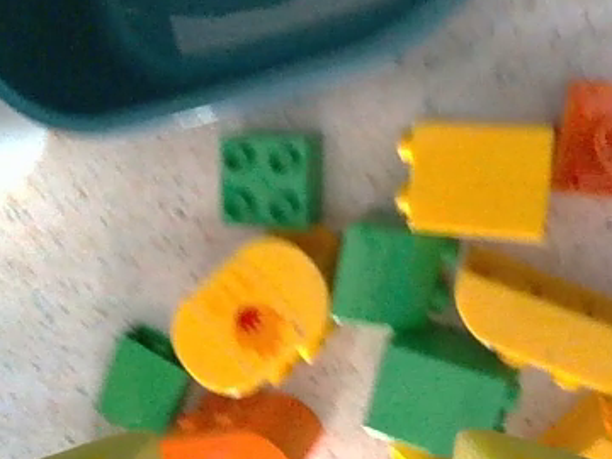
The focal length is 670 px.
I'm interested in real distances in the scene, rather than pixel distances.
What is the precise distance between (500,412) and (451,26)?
4.77 inches

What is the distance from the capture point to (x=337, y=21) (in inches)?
8.60

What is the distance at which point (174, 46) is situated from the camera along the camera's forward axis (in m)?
0.238

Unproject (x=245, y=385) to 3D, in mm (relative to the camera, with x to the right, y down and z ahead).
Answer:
(-21, 53, 227)

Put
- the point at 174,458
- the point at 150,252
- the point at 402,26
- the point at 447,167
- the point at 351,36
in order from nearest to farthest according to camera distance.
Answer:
the point at 402,26
the point at 447,167
the point at 351,36
the point at 174,458
the point at 150,252

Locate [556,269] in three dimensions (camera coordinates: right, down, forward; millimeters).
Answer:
(82, 13, 218)

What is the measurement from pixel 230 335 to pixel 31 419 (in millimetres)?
138

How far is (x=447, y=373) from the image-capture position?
203 millimetres

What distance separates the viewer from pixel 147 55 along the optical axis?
0.241 m

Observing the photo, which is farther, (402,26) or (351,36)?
(351,36)

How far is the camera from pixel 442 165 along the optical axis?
0.626 ft

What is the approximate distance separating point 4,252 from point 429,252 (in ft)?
0.619

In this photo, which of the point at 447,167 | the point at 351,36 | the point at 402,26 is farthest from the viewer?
the point at 351,36

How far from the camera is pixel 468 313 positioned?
197mm

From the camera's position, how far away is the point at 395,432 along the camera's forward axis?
0.699ft

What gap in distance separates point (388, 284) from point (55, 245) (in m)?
0.150

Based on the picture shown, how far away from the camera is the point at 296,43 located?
0.224 m

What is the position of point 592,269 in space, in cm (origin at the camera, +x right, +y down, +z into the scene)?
(9.2, 1.3, 21.4)

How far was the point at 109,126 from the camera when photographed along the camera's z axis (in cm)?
18.1

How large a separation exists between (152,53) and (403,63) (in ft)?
0.300

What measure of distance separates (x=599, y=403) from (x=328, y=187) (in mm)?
112

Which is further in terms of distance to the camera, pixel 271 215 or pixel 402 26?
pixel 271 215

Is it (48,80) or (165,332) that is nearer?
(48,80)
